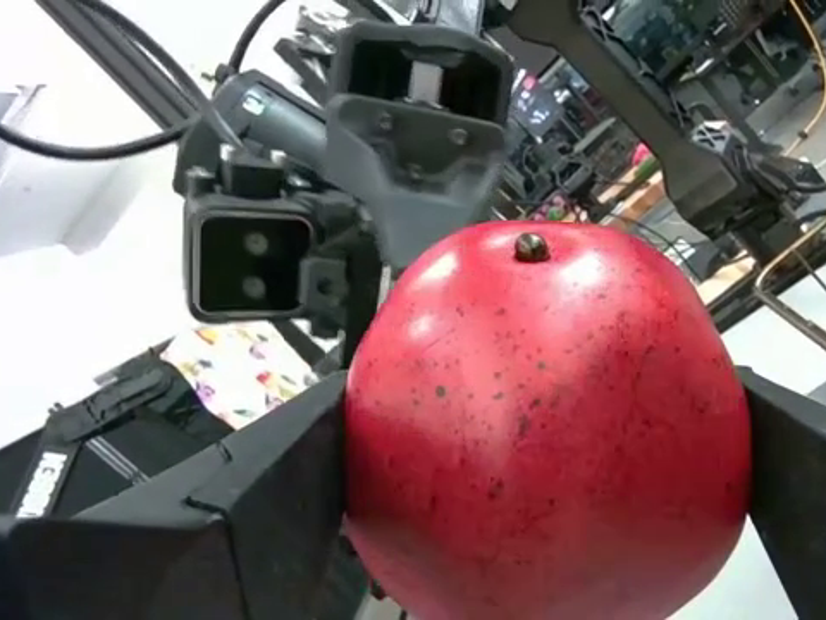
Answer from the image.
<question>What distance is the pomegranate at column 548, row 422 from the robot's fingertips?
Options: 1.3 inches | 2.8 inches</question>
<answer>1.3 inches</answer>
